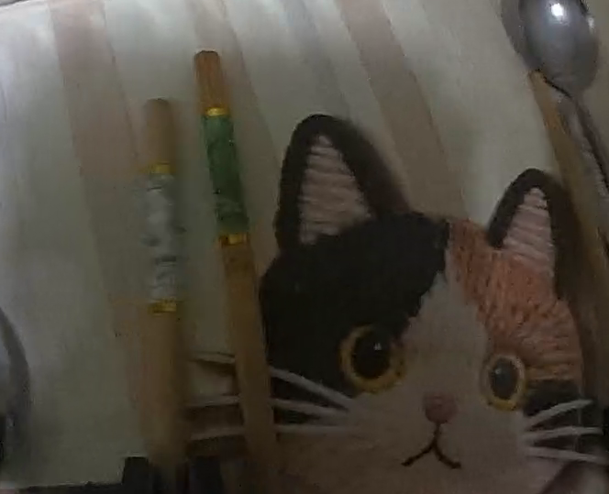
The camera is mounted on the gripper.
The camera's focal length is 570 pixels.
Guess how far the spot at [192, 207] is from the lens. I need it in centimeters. ~13.6 cm.
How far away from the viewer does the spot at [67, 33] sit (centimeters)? ~14.1 cm.
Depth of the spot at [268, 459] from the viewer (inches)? ~4.9 in.
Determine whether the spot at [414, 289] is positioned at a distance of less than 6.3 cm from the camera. No.
